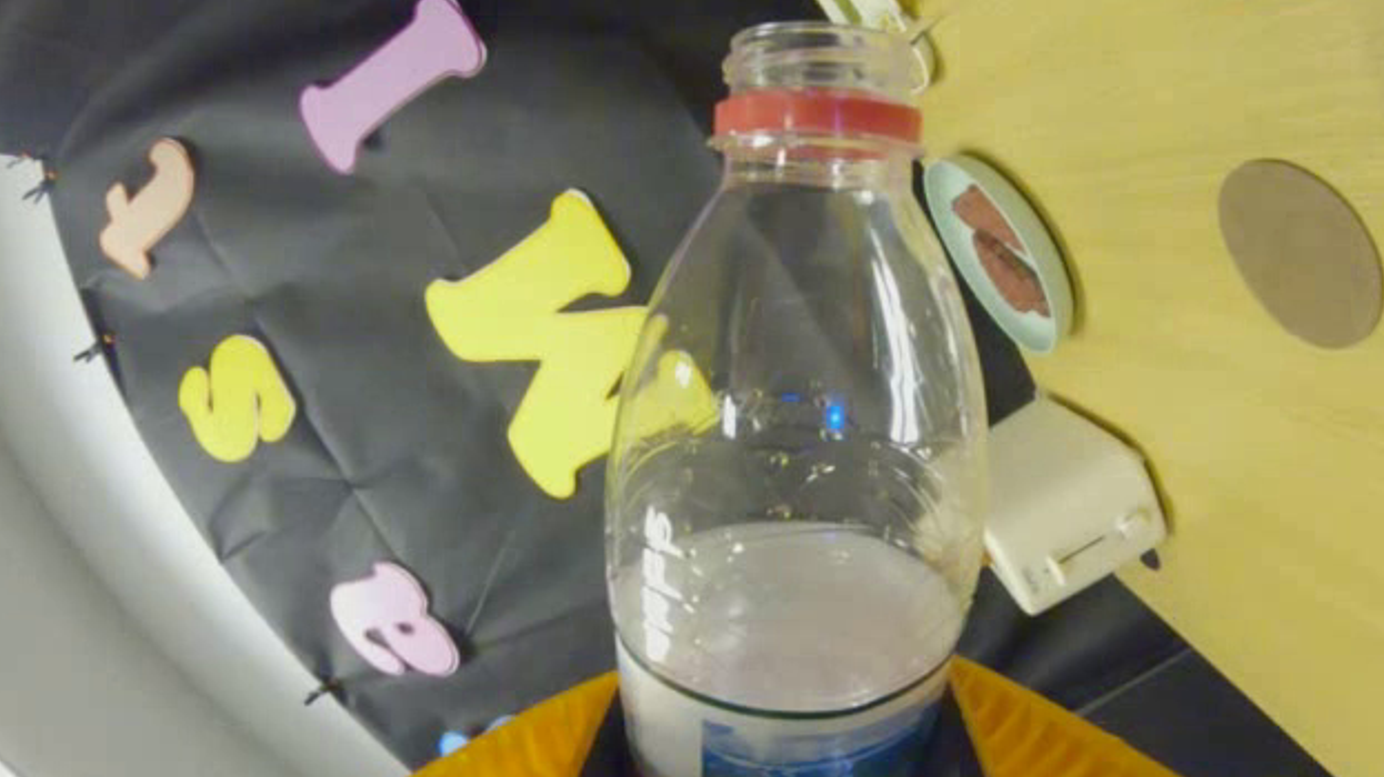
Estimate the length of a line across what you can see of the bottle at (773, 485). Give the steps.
Real size ≈ 5.3 cm
Endpoints: (607, 485), (983, 485)
Size in the image = 983 - 607 = 376 px
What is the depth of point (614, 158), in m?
0.771
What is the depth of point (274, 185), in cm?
76.1
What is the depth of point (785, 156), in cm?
9.2
